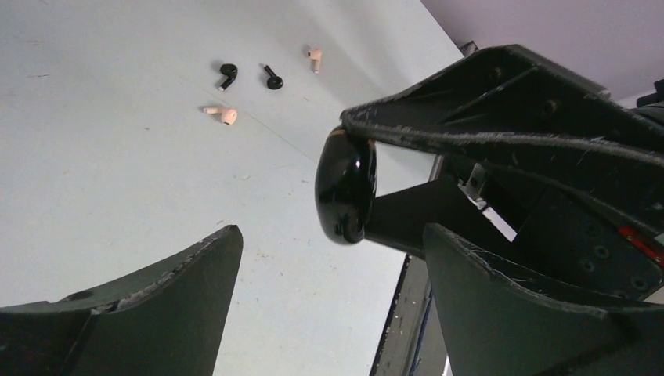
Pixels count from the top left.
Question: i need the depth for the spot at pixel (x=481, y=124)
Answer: around 13.1 centimeters

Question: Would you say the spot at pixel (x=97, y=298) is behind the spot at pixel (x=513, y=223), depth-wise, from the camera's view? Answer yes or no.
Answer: no

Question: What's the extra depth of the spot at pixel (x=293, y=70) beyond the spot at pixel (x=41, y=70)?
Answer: around 15.0 centimeters

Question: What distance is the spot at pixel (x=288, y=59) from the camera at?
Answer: around 41.4 centimeters

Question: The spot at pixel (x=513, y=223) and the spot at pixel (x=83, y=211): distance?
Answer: around 30.6 centimeters

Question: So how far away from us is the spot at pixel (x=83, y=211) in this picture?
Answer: around 26.3 centimeters

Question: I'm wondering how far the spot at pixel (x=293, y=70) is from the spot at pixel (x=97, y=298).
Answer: around 38.4 centimeters

